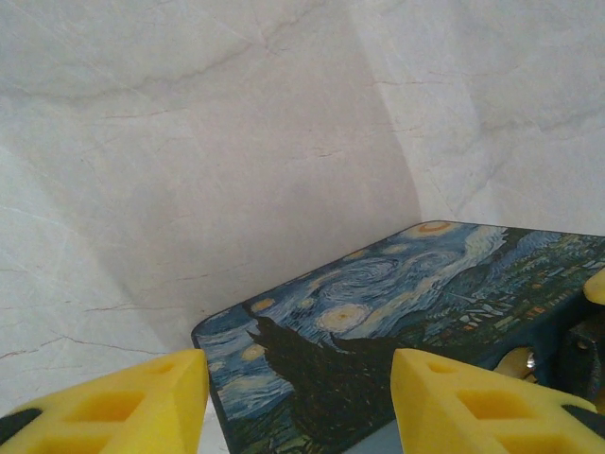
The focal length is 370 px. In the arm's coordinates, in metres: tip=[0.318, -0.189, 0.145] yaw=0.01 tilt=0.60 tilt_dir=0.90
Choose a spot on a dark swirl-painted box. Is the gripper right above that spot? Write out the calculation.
Dark swirl-painted box: pixel (299, 354)
Going straight down, the gripper lands at: (210, 291)
Error right in the image ≈ 0.016 m
Error up in the image ≈ -0.010 m
Image right, in the arm's axes = (cos(yaw), sin(yaw)) = (cos(0.01), sin(0.01)) = (1.000, 0.010)
Image up, in the arm's axes = (-sin(yaw), cos(yaw)) = (-0.010, 1.000)
Move = error right * image right + error up * image up = 0.016 * (1.000, 0.010) + (-0.010) * (-0.010, 1.000) = (0.016, -0.010) m
Goal = tip + move = (0.318, -0.189) + (0.016, -0.010) = (0.334, -0.199) m
Length of the move = sqrt(0.016^2 + (-0.010)^2) = 0.019 m
Lined up (within 0.02 m)? 0.019 < 0.02, so yes
